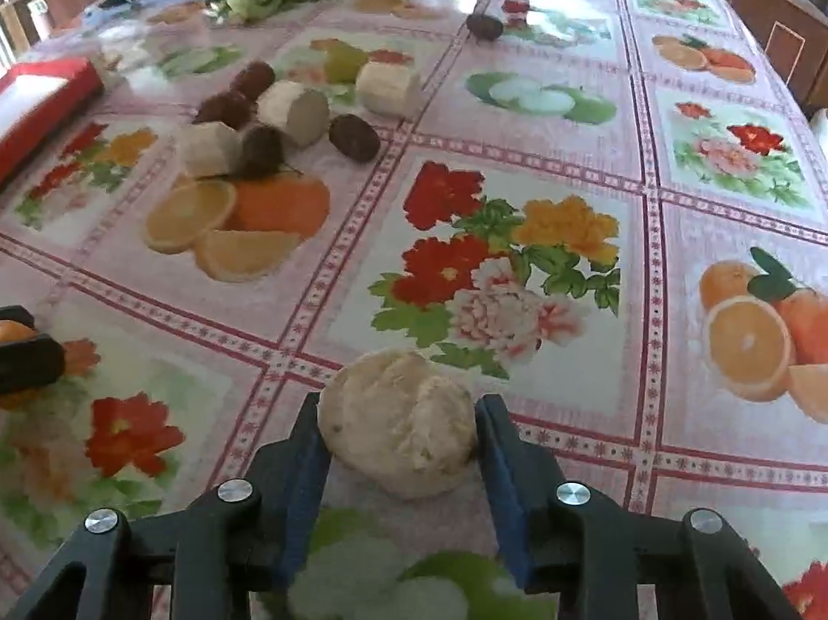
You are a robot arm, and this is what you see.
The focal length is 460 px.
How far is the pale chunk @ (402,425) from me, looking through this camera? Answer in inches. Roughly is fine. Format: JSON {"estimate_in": 4}
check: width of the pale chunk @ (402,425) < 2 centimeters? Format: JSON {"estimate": false}
